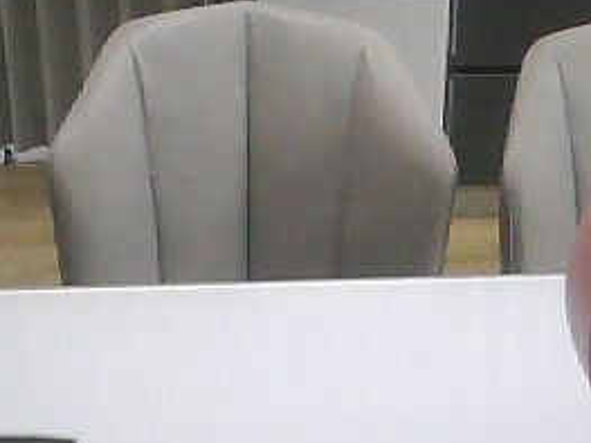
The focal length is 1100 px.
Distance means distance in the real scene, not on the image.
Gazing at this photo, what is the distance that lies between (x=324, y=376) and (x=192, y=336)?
0.123 metres

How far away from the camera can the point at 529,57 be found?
4.777 ft

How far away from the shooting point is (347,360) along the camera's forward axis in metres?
0.814

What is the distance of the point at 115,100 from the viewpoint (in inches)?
53.79

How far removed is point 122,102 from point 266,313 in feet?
1.819

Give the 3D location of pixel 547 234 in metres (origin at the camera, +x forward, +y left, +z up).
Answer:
(1.371, -0.318, -0.017)

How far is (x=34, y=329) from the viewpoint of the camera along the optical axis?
86.7 cm

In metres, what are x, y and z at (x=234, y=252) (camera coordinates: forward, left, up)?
(1.468, 0.079, -0.042)

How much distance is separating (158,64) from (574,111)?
1.753 ft

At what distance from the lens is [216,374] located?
2.608 ft

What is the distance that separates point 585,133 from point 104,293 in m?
0.744

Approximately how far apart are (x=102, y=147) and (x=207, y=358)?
579mm

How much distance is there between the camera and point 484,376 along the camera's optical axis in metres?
0.788

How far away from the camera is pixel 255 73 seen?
57.48 inches

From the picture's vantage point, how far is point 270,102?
1449 millimetres

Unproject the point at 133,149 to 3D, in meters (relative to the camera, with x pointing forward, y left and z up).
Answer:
(1.381, 0.195, 0.087)

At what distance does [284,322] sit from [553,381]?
0.224 meters

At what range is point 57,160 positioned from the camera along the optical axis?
1327 millimetres
